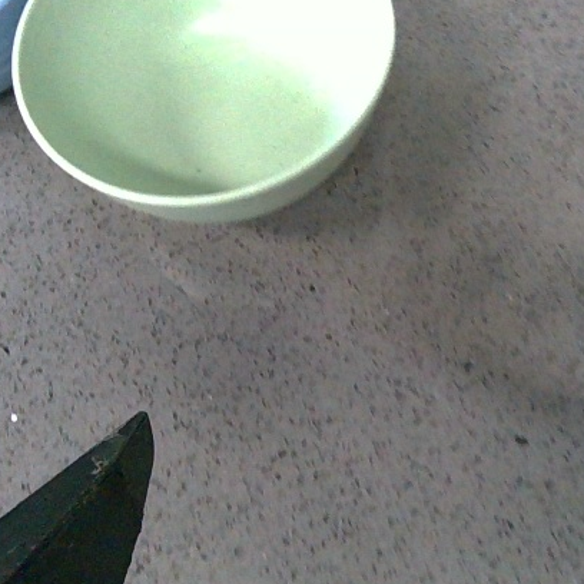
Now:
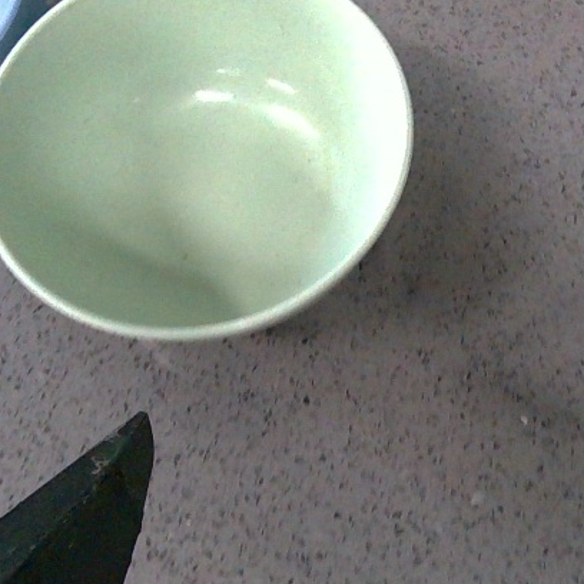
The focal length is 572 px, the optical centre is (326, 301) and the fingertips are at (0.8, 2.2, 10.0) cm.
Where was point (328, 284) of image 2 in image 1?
[318, 162]
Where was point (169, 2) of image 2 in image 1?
out of view
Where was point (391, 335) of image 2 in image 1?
[386, 229]
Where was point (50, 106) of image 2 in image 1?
[76, 34]
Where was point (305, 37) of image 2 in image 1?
out of view
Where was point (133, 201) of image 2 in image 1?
[151, 124]
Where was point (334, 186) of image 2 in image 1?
[328, 102]
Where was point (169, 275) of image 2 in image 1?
[183, 186]
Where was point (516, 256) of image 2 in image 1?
[496, 158]
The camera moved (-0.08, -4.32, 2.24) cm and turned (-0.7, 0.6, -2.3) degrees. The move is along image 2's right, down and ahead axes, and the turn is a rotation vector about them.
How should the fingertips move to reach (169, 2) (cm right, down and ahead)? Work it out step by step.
In image 1: out of view, so can't triangulate
Depth by eye ≈ 19.7 cm
Right of the camera = (x - centre x) × depth / focal length = (169 - 326) × 19.7 / 572 = -5.4 cm
Down from the camera = (y - centre y) × depth / focal length = (2 - 301) × 19.7 / 572 = -10.3 cm
Offset = (right, down, depth) - fingertips = (-5.4, -10.3, 19.7) - (0.8, 2.2, 10.0) = (-6.2, -12.5, 9.7) cm
Between the fingers? no
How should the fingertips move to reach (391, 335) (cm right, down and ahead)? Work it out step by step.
In image 1: (386, 229)
Lens distortion: small
Corrected for the turn = (386, 229) rotated by (0.7, -0.6, 2.3) degrees = (383, 224)
Shift in y = 224 - 335 = -111 px
Pixels from centre = 224 - 301 = -77 px
Depth = (focal length × move down - pixels from centre × move ahead) / shift = (572 × (-4.32) - (-77) × 2.24) / (-111) = (-2471.04 - (-172.48)) / (-111) = -2298.56 / (-111) = 20.7 cm
Right of the camera = (x - centre x) × depth / focal length = (391 - 326) × 20.7 / 572 = 2.4 cm
Down from the camera = (y - centre y) × depth / focal length = (335 - 301) × 20.7 / 572 = 1.2 cm
Offset = (right, down, depth) - fingertips = (2.4, 1.2, 20.7) - (0.8, 2.2, 10.0) = (1.6, -1.0, 10.7) cm
Between the fingers? no
